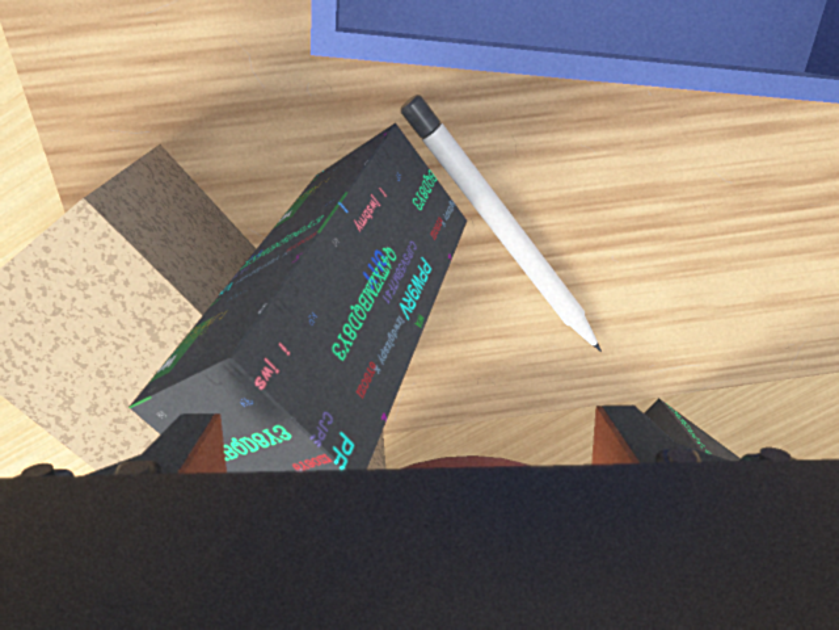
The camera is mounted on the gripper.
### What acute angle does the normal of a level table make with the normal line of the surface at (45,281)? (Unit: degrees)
0 degrees

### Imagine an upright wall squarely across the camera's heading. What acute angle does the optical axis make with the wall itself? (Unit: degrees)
25 degrees

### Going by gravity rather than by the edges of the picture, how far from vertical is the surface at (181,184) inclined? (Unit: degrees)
0 degrees

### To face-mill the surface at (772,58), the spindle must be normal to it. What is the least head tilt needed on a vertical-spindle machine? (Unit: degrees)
0 degrees

